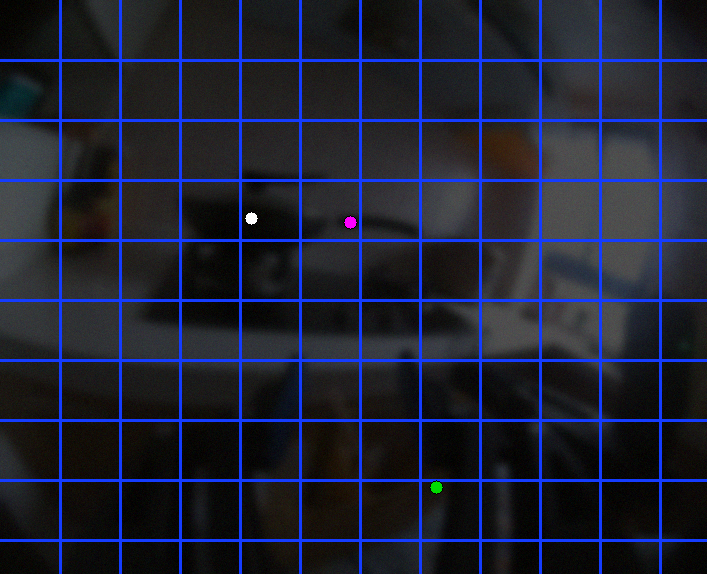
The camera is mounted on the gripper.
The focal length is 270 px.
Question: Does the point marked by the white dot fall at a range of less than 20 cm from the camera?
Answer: no

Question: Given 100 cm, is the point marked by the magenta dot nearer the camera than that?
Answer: yes

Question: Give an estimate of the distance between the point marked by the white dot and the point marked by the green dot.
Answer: About 40.3 cm apart.

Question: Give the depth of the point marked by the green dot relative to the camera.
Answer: It's roughly 15.7 cm from the lens.

